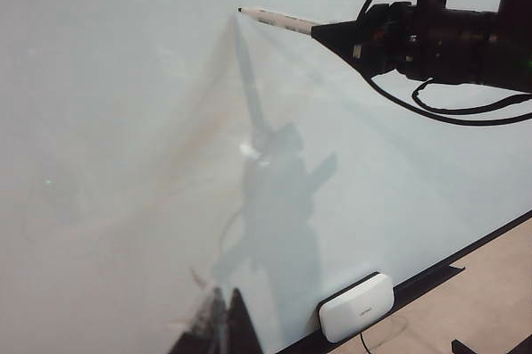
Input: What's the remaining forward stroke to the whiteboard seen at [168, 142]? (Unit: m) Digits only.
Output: 0.337
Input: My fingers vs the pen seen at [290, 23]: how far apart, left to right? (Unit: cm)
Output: 3.4 right
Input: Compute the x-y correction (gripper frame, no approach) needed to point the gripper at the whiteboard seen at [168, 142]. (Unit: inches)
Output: 4.1 left and 5.7 down
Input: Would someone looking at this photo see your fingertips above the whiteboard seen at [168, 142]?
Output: no
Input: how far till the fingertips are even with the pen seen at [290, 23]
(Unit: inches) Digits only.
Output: 14.7
